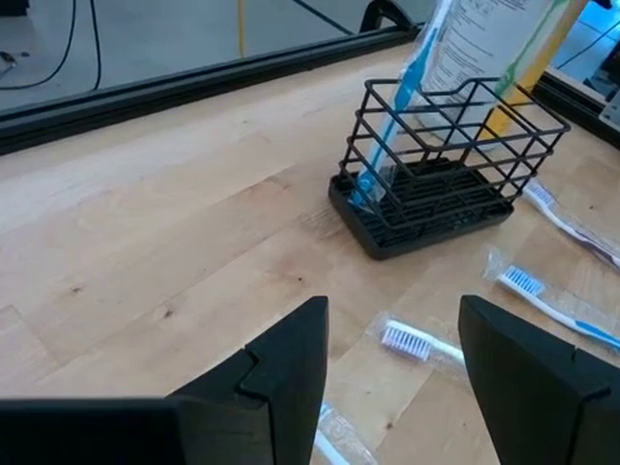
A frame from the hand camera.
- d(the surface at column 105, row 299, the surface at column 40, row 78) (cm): 183.6
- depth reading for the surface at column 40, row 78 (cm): 170.5
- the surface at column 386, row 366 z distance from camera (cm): 24.3
